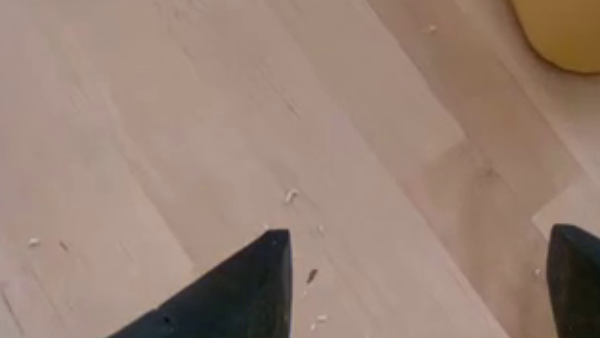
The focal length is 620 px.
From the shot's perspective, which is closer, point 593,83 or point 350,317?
point 350,317

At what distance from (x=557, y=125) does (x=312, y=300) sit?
165 millimetres

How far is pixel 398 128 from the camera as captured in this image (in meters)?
0.29

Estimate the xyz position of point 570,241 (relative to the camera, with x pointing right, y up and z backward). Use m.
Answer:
(0.043, -0.012, -0.095)

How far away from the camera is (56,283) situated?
230 millimetres

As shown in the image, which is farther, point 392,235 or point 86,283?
point 392,235

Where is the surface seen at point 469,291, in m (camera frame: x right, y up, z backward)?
(0.075, -0.054, -0.267)

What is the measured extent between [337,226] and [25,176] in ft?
0.40

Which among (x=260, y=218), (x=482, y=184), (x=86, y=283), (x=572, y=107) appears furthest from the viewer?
(x=572, y=107)

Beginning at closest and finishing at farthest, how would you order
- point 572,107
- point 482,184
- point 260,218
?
point 260,218
point 482,184
point 572,107

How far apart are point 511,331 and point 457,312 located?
0.03 metres

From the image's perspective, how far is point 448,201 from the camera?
282 millimetres

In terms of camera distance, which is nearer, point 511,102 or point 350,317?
point 350,317

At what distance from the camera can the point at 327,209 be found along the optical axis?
266mm

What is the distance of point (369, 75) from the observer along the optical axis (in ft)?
0.97

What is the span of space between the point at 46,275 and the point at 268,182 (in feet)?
0.29

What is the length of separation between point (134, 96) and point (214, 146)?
1.52 inches

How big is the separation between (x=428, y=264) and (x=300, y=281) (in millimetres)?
58

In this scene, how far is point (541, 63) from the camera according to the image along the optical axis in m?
0.33

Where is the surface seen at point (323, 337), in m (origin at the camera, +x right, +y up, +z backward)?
(0.010, -0.066, -0.245)

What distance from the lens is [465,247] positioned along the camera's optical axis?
0.28 meters

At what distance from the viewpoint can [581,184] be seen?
0.30m

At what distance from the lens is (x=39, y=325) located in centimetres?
22.3
